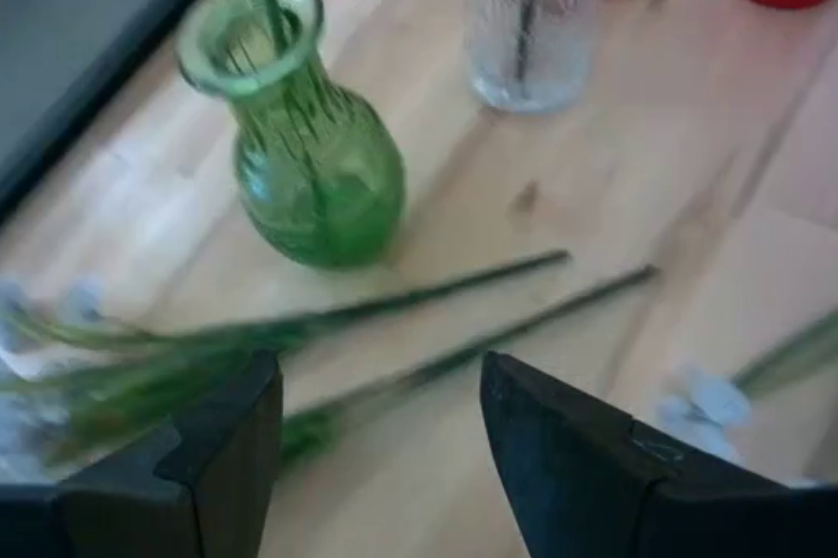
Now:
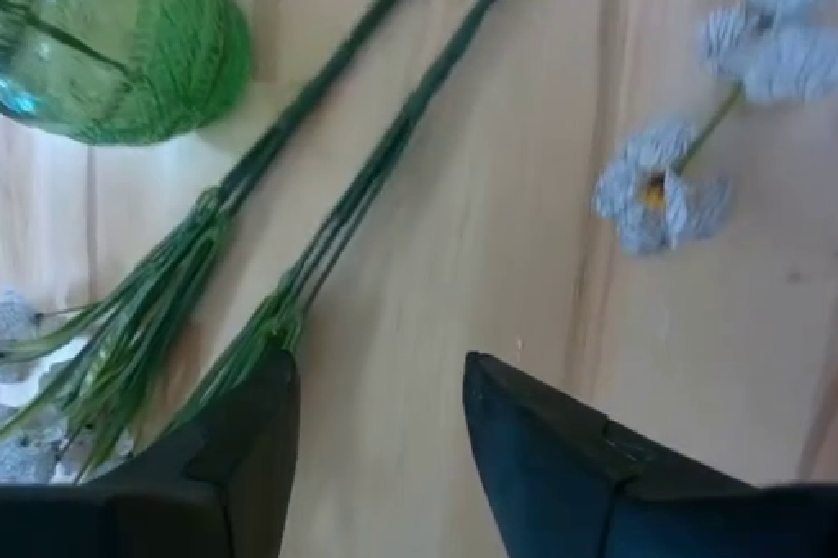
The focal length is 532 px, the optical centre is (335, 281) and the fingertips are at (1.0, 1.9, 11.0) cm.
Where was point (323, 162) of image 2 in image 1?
[395, 344]
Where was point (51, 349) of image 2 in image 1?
[76, 343]
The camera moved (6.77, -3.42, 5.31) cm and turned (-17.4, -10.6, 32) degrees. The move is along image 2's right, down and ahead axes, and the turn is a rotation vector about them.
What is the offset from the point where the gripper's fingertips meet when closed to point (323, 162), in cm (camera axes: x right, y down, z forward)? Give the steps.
Match in image 1: (395, 344)
Lens distortion: small
With the camera's turn undone = (395, 344) rotated by (17.4, 10.6, -32) degrees = (476, 115)
Disparity in x = 476 - 323 = 153 px
Pixels from centre = 476 - 335 = 141 px
Depth = (focal length · move right - pixels from centre · move ahead) / disparity = (532 · 6.77 - 141 · 5.31) / 153 = (3601.64 - 748.71) / 153 = 2852.93 / 153 = 18.6 cm
Right of the camera = (x - centre x) · depth / focal length = (323 - 335) · 18.6 / 532 = -0.4 cm
Down from the camera = (y - centre y) · depth / focal length = (162 - 281) · 18.6 / 532 = -4.2 cm
From the fingertips = (right, down, depth) - fingertips = (-0.4, -4.2, 18.6) - (1.0, 1.9, 11.0) = (-1.4, -6.1, 7.6) cm
Between the fingers? no
